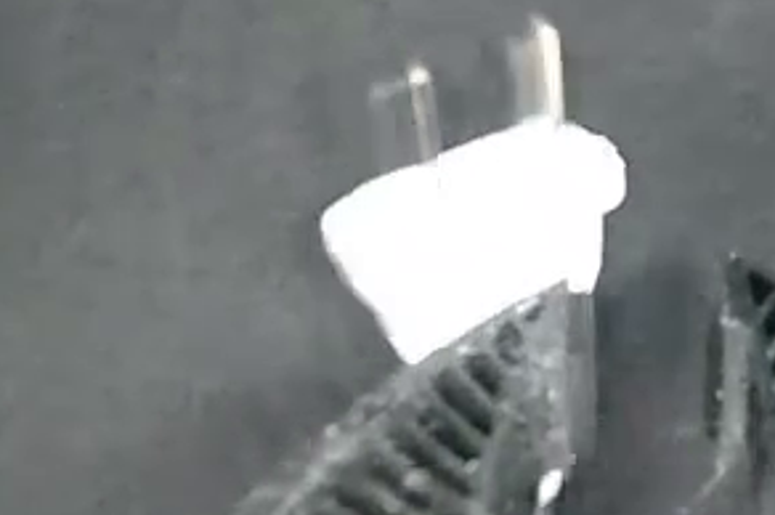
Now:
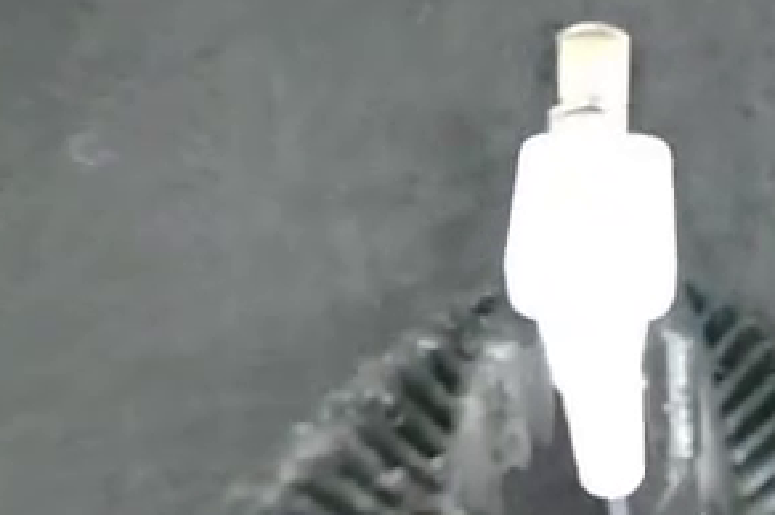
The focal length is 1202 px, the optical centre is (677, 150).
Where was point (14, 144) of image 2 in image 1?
out of view
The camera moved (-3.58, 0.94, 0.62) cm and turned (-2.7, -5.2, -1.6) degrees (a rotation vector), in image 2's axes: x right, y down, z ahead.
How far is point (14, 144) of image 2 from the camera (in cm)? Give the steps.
Match in image 1: out of view, so can't triangulate
Depth ≈ 11.4 cm
